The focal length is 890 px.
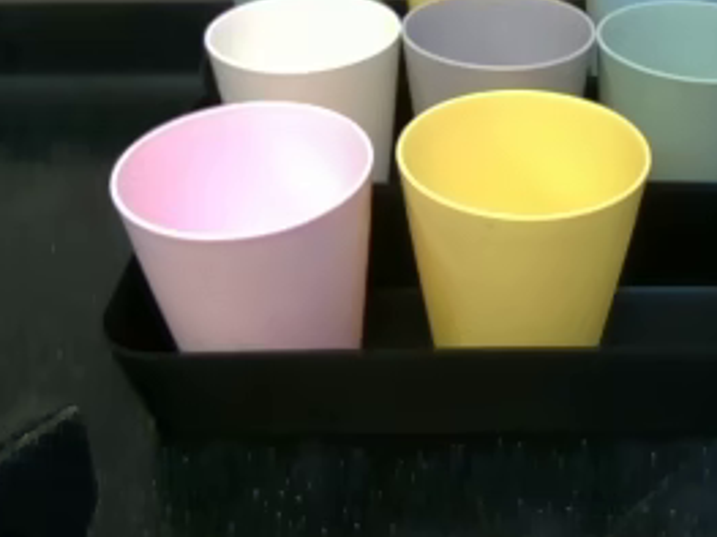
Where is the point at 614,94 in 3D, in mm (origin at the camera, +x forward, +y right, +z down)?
(314, 95, -64)

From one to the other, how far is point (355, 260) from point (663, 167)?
0.430 ft

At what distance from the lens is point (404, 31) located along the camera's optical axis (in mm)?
329

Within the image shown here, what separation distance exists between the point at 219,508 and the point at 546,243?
0.413 ft

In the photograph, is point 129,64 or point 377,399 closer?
point 377,399

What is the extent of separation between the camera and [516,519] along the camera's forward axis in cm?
26.0

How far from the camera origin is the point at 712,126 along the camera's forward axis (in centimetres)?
30.0

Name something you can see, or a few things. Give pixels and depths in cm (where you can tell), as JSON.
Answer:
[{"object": "yellow cup", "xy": [524, 211]}, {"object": "black tray", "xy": [524, 388], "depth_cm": 26.3}]

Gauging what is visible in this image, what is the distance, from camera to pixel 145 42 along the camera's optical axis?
0.490 meters

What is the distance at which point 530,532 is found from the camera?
257mm

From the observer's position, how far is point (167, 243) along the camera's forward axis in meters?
0.243

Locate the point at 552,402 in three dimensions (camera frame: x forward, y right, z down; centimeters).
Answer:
(26.7, 5.9, 4.0)

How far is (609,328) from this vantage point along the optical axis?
31.8cm

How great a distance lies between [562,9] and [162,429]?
0.214m

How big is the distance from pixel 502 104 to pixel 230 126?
8.9 centimetres

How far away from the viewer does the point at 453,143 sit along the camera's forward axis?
0.931 ft

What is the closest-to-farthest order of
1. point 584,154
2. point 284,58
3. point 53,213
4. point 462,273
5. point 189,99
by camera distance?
point 462,273 < point 584,154 < point 284,58 < point 53,213 < point 189,99

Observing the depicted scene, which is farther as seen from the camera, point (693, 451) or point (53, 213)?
point (53, 213)
